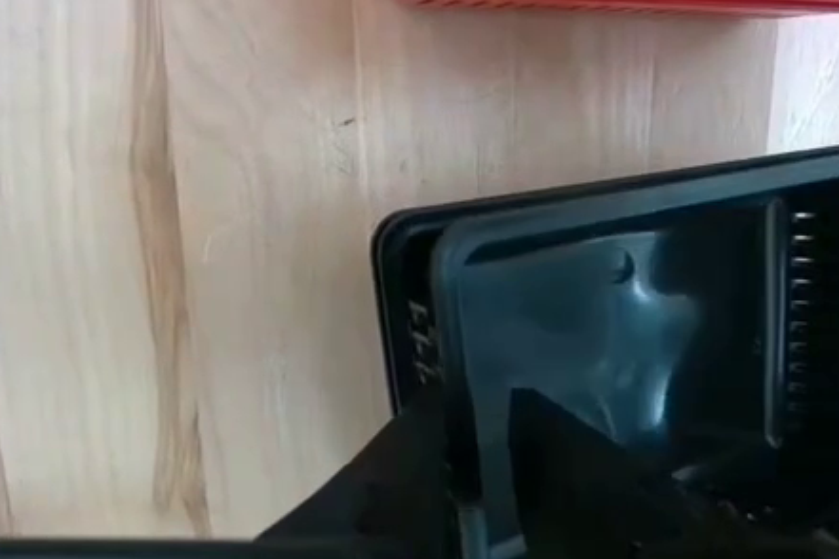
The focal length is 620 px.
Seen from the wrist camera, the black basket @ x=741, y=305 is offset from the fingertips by 9.1 centimeters to the right.
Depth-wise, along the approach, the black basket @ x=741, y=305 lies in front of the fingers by 8.4 centimeters.
